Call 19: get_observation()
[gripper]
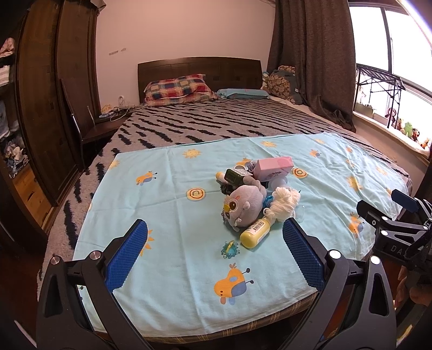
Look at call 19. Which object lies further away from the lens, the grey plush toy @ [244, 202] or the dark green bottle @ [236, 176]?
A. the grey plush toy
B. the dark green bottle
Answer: B
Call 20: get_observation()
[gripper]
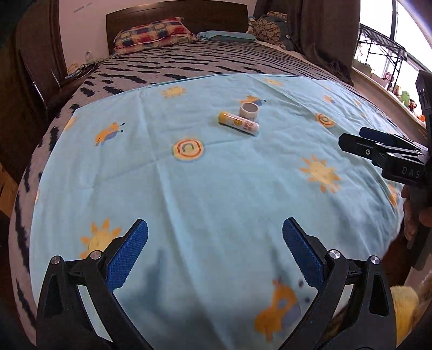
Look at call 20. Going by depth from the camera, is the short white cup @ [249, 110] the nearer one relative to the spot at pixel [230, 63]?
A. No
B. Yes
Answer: B
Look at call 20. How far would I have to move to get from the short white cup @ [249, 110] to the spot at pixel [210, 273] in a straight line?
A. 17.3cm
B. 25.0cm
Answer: B
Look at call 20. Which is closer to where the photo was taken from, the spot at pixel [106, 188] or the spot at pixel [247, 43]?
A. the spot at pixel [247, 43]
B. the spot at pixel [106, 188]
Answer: B
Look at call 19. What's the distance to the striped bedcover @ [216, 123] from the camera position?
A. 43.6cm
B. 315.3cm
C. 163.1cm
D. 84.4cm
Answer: D
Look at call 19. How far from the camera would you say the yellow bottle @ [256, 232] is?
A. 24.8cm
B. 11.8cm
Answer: A
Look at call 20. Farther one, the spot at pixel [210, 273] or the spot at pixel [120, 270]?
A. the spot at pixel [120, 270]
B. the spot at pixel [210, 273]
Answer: B
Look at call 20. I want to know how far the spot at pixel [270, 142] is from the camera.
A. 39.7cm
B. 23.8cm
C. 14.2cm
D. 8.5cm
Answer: B
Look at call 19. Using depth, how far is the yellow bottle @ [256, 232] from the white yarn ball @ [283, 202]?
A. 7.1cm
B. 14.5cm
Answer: A
